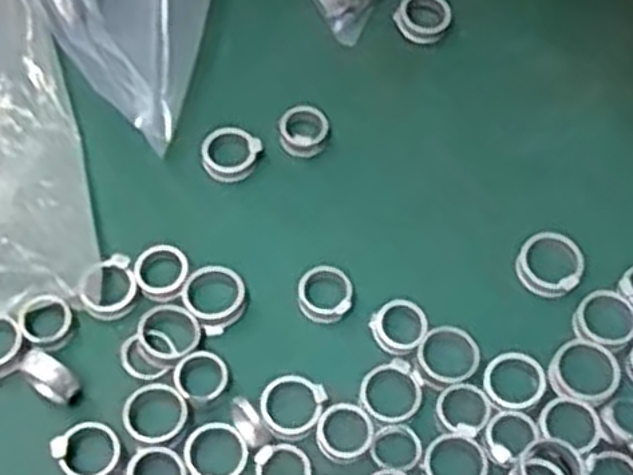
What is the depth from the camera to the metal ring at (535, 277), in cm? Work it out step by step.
Edge pixels: (513, 264), (585, 264)
True size across the view ≈ 3.2 cm
Size in pixels = 585 − 513 = 72 px
Focal length ≈ 980 px
Distance from the camera = focal length × true size ÷ size in pixels = 980 × 3.2 ÷ 72 = 43.6 cm
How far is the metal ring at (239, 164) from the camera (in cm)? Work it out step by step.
Edge pixels: (199, 150), (263, 150)
True size across the view ≈ 3.0 cm
Size in pixels = 263 − 199 = 64 px
Distance from the camera = focal length × true size ÷ size in pixels = 980 × 3.0 ÷ 64 = 45.9 cm
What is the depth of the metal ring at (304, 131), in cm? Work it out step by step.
Edge pixels: (304, 104), (304, 158)
True size across the view ≈ 2.6 cm
Size in pixels = 158 − 104 = 54 px
Distance from the camera = focal length × true size ÷ size in pixels = 980 × 2.6 ÷ 54 = 47.2 cm
